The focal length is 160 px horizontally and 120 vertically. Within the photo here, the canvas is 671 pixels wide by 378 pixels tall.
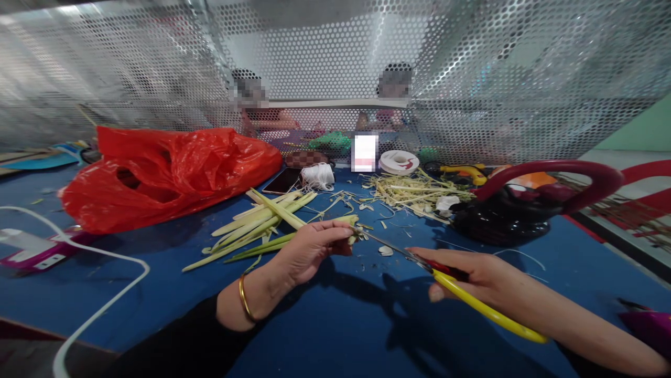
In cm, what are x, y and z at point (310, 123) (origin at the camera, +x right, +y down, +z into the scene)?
(-13.1, -54.4, 102.1)

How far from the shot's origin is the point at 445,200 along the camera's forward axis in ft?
1.181

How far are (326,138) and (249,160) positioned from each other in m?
0.328

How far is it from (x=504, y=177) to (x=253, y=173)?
49.9cm

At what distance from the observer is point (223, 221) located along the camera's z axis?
37.2 centimetres

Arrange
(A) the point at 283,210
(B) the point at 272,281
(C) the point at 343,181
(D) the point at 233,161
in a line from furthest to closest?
1. (C) the point at 343,181
2. (D) the point at 233,161
3. (A) the point at 283,210
4. (B) the point at 272,281

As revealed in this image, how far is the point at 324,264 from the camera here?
0.276 m

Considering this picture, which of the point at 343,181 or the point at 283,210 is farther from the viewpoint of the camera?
the point at 343,181

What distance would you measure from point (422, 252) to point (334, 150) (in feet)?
1.632

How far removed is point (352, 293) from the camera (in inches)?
9.40

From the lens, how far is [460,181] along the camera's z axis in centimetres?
46.8

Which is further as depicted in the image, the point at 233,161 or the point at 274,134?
the point at 274,134

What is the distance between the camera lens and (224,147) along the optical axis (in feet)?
1.075

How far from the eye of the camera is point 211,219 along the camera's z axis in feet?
1.237

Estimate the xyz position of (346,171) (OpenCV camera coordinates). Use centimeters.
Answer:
(5.3, -7.8, 56.2)

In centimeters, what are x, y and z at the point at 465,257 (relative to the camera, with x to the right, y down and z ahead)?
(14.5, 9.9, 17.5)

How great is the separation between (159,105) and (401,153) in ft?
5.766

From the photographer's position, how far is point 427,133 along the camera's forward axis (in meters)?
0.554

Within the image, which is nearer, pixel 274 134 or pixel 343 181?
pixel 343 181

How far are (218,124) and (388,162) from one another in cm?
137.9

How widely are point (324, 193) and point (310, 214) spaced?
0.098 meters

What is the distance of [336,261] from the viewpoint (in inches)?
11.07

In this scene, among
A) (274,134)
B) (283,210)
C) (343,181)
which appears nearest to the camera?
(283,210)
